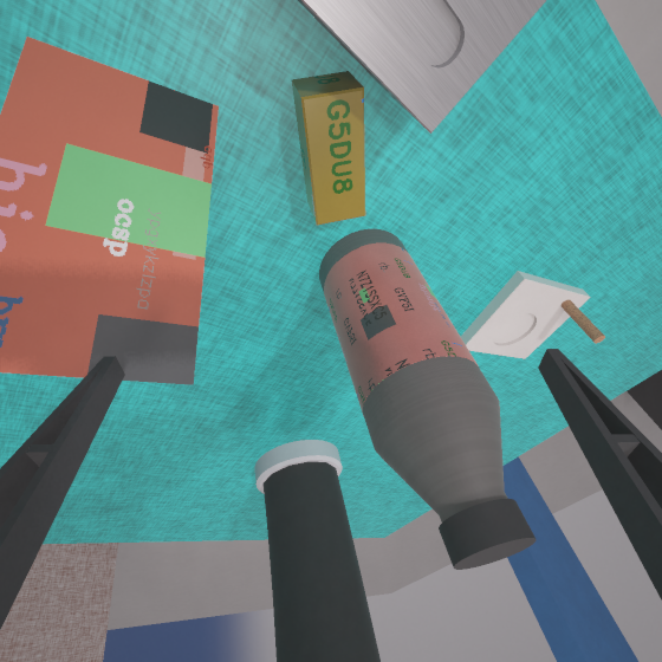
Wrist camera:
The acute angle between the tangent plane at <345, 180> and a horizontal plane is 0°.
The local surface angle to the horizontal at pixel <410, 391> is 90°.
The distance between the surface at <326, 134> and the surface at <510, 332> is 9.3 inches.
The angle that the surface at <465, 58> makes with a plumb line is 89°.
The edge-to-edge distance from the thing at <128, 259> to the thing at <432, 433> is 2.9 inches.
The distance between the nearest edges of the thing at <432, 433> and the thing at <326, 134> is 1.0 inches.
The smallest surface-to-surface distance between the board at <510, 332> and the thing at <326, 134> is 5.7 inches.
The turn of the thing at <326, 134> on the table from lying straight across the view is 85°.
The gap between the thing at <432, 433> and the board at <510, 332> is 3.4 inches.
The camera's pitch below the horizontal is 42°.
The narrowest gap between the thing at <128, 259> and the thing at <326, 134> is 1.3 inches.
